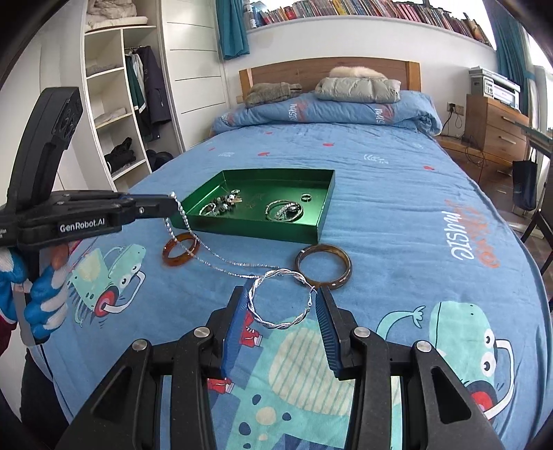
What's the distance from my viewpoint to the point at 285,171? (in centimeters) 48.5 centimeters
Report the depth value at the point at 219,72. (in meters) 1.565 meters
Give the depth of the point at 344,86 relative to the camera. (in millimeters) 1010 millimeters
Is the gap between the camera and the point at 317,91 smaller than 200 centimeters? Yes
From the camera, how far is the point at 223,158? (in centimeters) 76.2 centimeters
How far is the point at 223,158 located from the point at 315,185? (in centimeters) 46.2 centimeters
